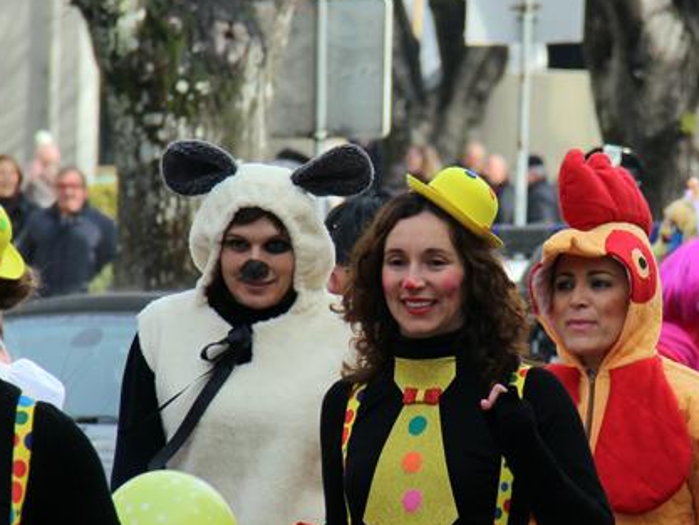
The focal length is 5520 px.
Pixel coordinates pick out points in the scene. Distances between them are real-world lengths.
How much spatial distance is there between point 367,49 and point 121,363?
10.7m

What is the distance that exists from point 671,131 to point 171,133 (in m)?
5.20

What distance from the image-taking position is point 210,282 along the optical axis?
12.9 metres

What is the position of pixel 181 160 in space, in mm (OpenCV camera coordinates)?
(-394, -241, 13007)

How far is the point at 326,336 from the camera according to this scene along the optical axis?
12857mm

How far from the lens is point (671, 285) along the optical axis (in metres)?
16.3

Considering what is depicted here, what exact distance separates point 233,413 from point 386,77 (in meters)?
17.7

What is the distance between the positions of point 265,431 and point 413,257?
8.55 feet

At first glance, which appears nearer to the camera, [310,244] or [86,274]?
[310,244]

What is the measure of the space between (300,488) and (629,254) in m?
1.50

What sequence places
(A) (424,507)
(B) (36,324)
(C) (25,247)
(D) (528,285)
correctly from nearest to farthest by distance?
(A) (424,507), (D) (528,285), (B) (36,324), (C) (25,247)

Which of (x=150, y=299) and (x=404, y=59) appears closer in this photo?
(x=150, y=299)

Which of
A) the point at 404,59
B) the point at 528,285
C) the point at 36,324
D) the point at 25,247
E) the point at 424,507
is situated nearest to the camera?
the point at 424,507

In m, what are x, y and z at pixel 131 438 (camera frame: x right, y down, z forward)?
(-0.50, 0.40, 12.65)

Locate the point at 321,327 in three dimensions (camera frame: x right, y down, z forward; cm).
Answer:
(-7, 15, 1289)

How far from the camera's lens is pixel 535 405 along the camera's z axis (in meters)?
9.97

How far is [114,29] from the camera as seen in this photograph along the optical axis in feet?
94.0

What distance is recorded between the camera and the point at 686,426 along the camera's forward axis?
1138 cm

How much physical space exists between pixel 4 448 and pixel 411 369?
1.39 m

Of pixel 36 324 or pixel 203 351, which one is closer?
pixel 203 351

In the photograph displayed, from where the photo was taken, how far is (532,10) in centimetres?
3031

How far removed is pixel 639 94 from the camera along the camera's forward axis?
109ft

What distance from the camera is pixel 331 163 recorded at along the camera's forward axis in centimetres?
1279
